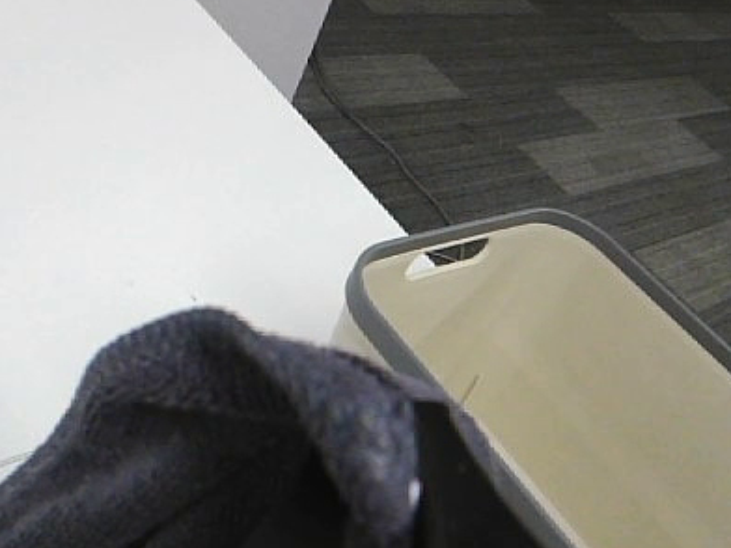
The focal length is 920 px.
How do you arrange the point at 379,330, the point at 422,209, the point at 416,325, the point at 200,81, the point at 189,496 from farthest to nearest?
the point at 422,209 → the point at 200,81 → the point at 416,325 → the point at 379,330 → the point at 189,496

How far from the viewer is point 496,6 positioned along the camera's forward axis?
3.83 meters

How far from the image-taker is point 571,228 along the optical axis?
710 mm

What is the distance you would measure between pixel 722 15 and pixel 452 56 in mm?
2403

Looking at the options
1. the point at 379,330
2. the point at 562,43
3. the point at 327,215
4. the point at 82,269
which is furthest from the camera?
the point at 562,43

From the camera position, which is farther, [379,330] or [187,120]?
[187,120]

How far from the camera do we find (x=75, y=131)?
904 millimetres

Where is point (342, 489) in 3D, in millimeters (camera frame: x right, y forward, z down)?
(-2, 94, 22)

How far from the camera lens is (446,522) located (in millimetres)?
88

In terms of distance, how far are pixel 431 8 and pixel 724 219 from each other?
1364 millimetres

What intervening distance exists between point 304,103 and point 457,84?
0.70 meters

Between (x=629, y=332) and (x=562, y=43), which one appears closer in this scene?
(x=629, y=332)

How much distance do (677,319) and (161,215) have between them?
0.47m

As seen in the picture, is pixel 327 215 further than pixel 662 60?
No

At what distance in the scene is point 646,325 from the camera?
67.8 centimetres

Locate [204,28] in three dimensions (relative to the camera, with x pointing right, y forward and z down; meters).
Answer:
(-0.204, 1.157, -0.311)

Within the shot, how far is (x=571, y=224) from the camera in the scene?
71.0cm

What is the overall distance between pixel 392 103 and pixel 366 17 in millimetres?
577

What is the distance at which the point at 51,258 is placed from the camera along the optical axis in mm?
766

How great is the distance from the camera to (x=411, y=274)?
2.097ft

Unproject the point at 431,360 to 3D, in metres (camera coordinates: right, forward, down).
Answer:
(0.052, 0.722, 0.068)

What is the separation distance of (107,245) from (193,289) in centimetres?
8.4

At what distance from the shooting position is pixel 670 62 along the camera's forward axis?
407.9cm
